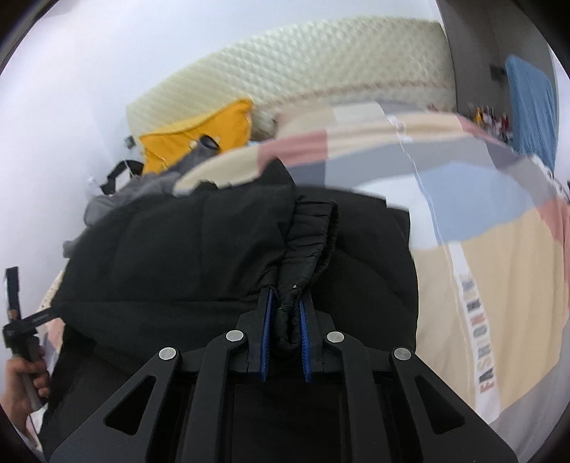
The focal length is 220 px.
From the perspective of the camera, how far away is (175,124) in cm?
85.3

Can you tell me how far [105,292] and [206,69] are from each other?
39.83 inches

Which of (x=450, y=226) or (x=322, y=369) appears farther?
(x=450, y=226)

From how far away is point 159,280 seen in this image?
0.135 metres

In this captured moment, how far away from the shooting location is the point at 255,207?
146 mm

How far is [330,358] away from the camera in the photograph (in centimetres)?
6.6

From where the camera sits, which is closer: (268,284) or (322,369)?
(322,369)

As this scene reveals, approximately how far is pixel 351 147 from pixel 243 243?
1.427 ft

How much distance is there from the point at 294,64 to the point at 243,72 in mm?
222

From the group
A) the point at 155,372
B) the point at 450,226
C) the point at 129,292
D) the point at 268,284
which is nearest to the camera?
the point at 155,372

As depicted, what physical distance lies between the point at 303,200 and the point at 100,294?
0.642 ft

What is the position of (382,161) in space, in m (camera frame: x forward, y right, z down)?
(0.388, 0.198, -0.153)

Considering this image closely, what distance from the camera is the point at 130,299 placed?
0.138 meters

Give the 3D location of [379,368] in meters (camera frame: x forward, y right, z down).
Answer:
(0.061, 0.033, 0.045)

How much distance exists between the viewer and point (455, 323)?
158mm

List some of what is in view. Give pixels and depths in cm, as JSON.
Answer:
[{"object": "black padded jacket", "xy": [221, 249], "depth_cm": 13.6}]

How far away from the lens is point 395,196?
0.308 m

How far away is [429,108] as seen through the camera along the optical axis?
666mm
